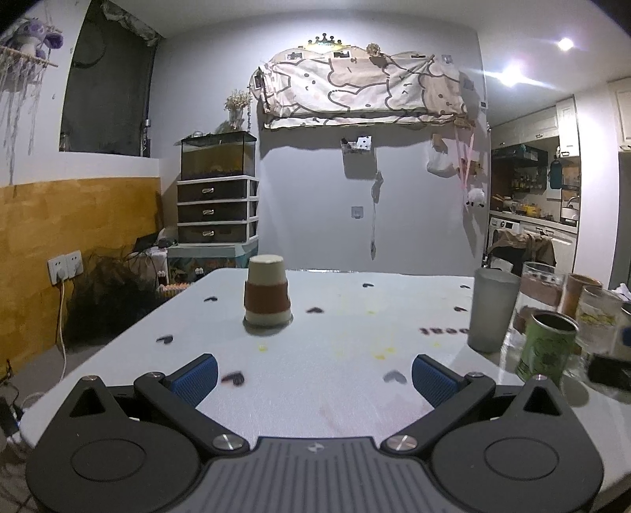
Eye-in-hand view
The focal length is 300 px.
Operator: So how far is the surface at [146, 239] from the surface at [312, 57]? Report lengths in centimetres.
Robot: 114.9 cm
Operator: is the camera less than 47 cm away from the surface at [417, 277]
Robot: no
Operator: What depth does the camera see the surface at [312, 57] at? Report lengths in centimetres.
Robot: 105.4 cm
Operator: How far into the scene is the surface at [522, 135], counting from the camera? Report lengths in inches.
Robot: 80.8 in
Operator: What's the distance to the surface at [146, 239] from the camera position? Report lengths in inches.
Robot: 46.8 in
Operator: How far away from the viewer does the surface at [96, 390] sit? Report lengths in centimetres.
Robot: 7.0 cm
